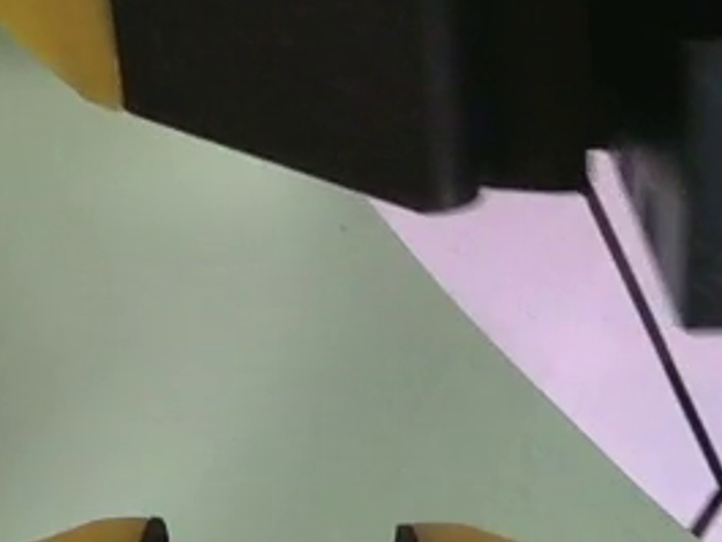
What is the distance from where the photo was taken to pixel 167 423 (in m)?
0.141

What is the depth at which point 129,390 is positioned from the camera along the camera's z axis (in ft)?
0.452

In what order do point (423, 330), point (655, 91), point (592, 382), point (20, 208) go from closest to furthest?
point (655, 91)
point (20, 208)
point (423, 330)
point (592, 382)

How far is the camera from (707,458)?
0.221 meters

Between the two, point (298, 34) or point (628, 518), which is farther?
point (628, 518)

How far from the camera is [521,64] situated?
10.0cm

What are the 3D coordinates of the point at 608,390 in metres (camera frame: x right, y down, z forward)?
(0.045, 0.021, 0.203)

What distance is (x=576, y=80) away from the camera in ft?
0.328

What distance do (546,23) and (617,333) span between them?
11.7cm

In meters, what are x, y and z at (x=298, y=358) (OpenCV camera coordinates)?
(-0.009, 0.012, 0.156)

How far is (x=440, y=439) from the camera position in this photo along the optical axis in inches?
6.83

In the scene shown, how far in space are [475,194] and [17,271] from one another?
59 millimetres

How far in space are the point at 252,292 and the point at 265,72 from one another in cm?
5.8

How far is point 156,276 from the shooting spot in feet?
0.466

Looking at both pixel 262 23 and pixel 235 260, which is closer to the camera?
pixel 262 23

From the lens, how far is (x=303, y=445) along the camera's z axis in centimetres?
15.5

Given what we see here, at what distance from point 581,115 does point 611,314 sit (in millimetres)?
110

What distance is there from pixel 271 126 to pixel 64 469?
5.6cm

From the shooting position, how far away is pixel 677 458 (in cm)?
21.4

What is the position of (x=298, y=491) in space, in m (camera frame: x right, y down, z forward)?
(-0.009, 0.031, 0.154)

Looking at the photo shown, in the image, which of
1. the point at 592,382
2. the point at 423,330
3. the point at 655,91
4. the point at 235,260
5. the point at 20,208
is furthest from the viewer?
the point at 592,382
